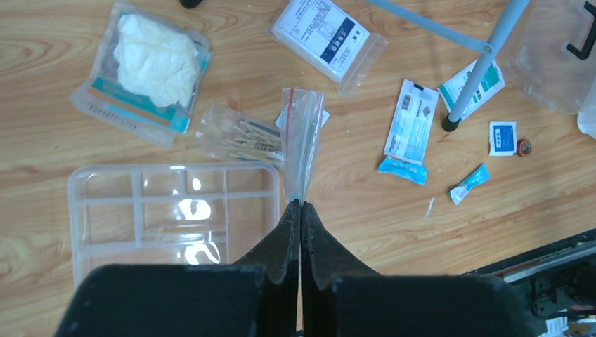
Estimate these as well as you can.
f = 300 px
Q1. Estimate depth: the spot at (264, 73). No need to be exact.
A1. approx. 350 mm

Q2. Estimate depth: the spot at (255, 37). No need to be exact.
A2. approx. 344 mm

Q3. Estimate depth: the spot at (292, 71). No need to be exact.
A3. approx. 357 mm

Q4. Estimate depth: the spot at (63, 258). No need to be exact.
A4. approx. 311 mm

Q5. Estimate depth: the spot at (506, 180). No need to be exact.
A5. approx. 452 mm

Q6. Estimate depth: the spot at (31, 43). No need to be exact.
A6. approx. 291 mm

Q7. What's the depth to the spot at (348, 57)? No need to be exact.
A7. approx. 349 mm

